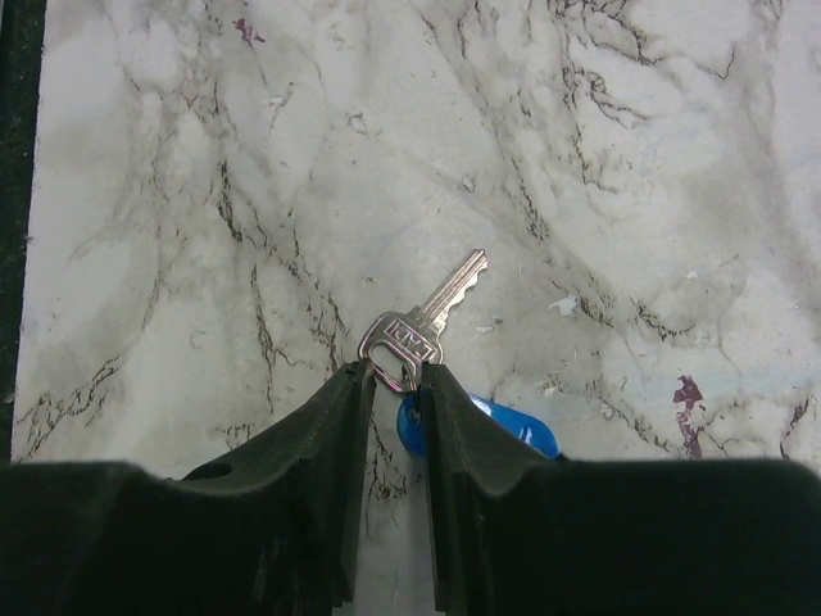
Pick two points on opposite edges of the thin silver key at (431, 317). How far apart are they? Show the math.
Physical size: about 5.1 cm
Opposite edges: (377, 372), (487, 262)
Size in the image = sqrt((487 - 377)^2 + (372 - 262)^2) = 156 px
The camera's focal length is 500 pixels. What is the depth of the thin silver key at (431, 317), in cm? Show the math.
Distance = focal length * physical size / size in the image = 500 * 5.1 / 156 = 16.3 cm
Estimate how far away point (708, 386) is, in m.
0.16
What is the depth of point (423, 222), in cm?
16.9
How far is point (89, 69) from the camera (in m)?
0.18
